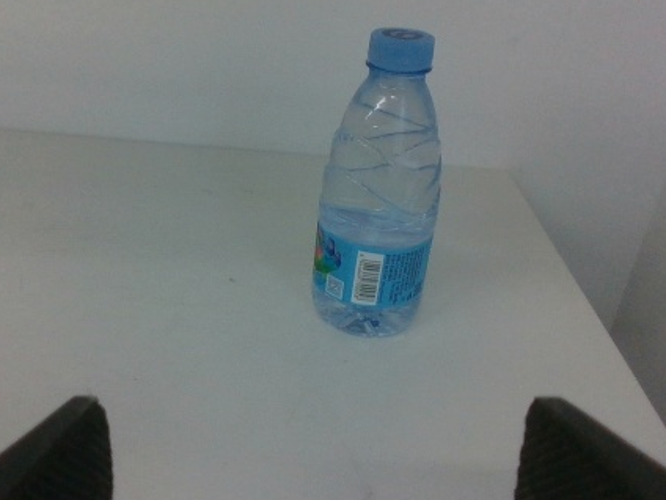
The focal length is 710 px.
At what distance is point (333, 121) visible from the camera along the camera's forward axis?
2.085ft

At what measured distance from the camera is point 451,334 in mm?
432

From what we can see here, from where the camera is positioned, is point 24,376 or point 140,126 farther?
point 140,126

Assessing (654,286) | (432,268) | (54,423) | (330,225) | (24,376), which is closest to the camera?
(54,423)

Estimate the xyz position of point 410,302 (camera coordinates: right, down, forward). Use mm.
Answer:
(45, 30, 415)

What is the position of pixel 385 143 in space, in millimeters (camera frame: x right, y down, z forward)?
(27, -54, 366)

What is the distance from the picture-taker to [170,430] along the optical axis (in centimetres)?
33.5

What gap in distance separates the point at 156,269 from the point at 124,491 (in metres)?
0.174

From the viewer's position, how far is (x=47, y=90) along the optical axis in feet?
1.989

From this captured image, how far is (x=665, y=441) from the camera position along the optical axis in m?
0.370

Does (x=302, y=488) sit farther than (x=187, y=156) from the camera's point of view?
No

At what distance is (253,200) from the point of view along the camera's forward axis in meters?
0.551

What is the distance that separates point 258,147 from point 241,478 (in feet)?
1.254

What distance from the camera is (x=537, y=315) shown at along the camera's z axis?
1.515 ft

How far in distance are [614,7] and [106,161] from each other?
17.06 inches

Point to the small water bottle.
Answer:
[380,192]

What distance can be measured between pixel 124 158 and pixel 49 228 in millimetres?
135

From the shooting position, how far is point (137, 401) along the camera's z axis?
1.141 ft
